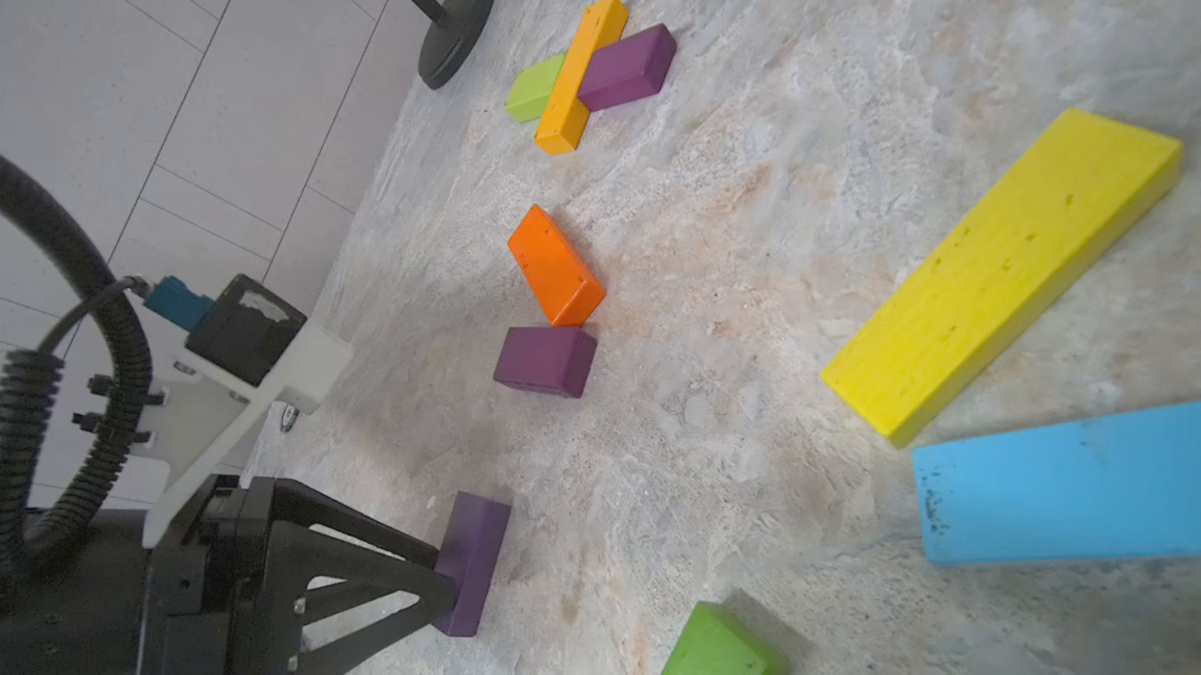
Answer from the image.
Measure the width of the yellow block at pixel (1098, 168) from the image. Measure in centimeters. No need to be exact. roughly 3 centimeters
